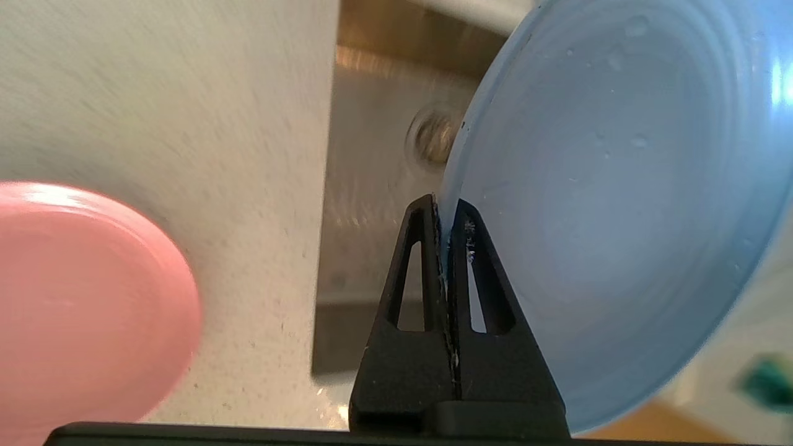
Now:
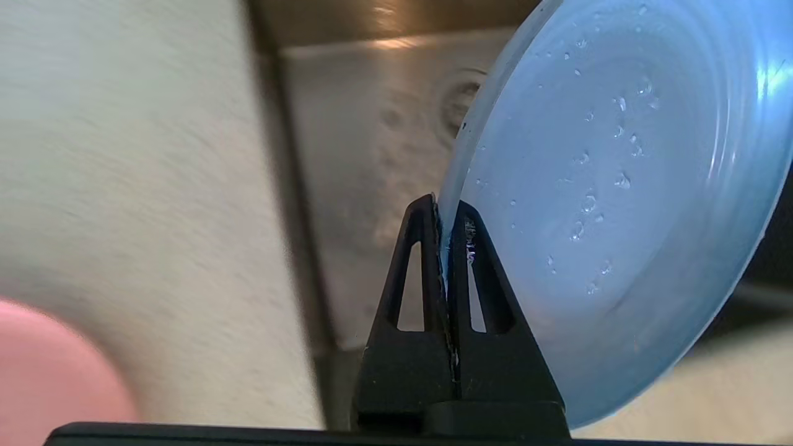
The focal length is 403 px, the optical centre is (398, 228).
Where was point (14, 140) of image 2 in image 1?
[151, 82]
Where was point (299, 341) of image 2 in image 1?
[310, 287]
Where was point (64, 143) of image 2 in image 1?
[188, 95]
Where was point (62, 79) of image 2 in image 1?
[200, 47]
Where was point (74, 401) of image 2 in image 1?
[134, 295]
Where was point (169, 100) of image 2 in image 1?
[272, 86]
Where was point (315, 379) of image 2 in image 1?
[313, 317]
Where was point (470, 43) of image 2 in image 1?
[451, 88]
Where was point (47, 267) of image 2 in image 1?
[146, 186]
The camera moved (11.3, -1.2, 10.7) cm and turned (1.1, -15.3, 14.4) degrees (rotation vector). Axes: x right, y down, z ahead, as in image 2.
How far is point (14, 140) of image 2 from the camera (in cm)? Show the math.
In image 1: (151, 82)
Lens distortion: small
Corrected for the turn = (151, 82) rotated by (-1.1, 15.3, -14.4) degrees = (258, 153)
Disparity in x = 258 - 14 = 244 px
Pixels from centre = 258 - 398 = -140 px
Depth = (focal length · move right - pixels from centre · move ahead) / disparity = (403 · 11.3 - (-140) · 10.7) / 244 = (4553.9 - (-1498)) / 244 = 6051.9 / 244 = 24.8 cm
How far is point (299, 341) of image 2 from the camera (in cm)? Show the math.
In image 1: (310, 287)
Lens distortion: small
Corrected for the turn = (310, 287) rotated by (-1.1, 15.3, -14.4) degrees = (436, 300)
Disparity in x = 436 - 299 = 137 px
Pixels from centre = 436 - 398 = 38 px
Depth = (focal length · move right - pixels from centre · move ahead) / disparity = (403 · 11.3 - 38 · 10.7) / 137 = (4553.9 - 406.6) / 137 = 4147.3 / 137 = 30.3 cm
